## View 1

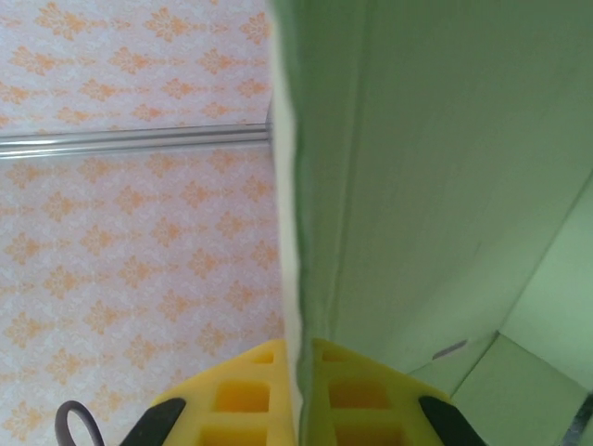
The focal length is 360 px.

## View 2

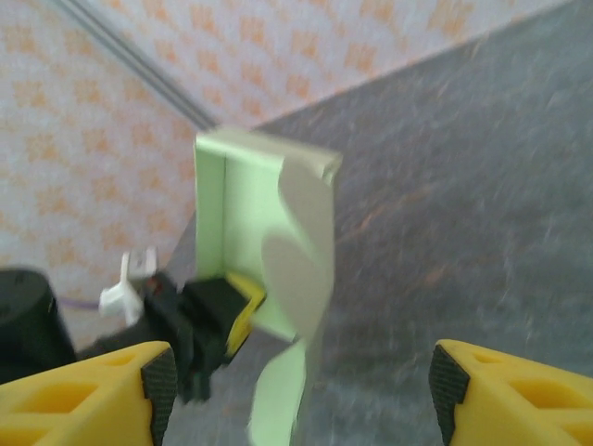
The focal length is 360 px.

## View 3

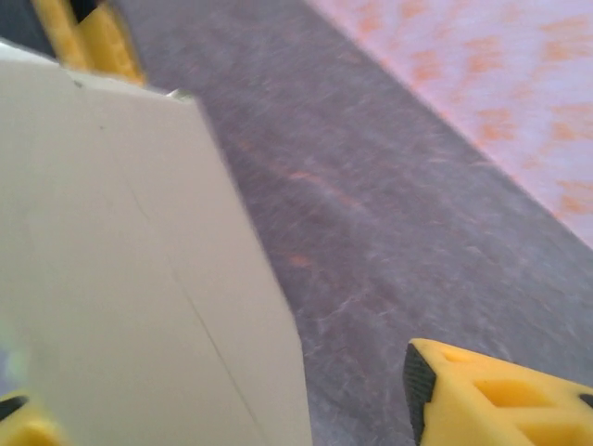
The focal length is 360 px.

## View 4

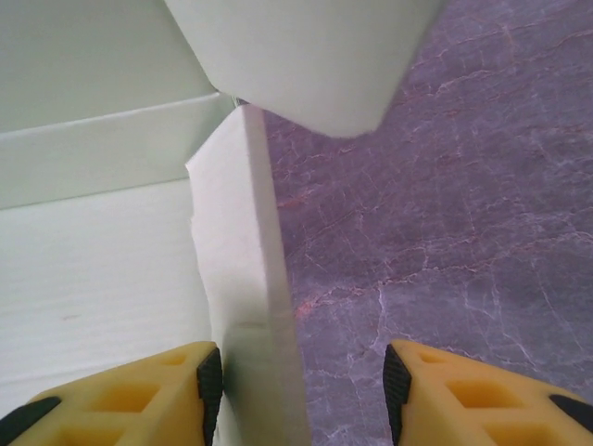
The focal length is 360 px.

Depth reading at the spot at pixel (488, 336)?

Its depth is about 20.2 cm.

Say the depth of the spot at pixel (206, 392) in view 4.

I'd estimate 8.1 cm.

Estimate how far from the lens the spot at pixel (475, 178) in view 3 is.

It's 48.8 cm away.

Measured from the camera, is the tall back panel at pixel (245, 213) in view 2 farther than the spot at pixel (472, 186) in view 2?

no

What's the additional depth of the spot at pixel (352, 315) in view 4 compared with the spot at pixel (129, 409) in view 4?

The spot at pixel (352, 315) in view 4 sits 18.1 cm further back.

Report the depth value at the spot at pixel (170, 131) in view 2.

Roughly 81.5 cm.

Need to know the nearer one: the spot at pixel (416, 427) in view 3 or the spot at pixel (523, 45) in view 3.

Pretty sure it's the spot at pixel (416, 427) in view 3.

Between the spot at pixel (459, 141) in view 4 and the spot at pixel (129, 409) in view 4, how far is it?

Looks like 26.2 cm.

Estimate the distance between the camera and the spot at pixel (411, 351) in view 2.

Around 30.1 cm.

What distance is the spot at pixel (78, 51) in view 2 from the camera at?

It's roughly 69.0 cm from the lens.

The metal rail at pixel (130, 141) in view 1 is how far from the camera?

71.3 cm.

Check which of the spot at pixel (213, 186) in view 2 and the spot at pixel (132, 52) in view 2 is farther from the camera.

The spot at pixel (132, 52) in view 2 sits farther back.

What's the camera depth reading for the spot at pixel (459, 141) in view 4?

Approximately 26.3 cm.

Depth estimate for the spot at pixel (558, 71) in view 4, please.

It's 24.5 cm away.

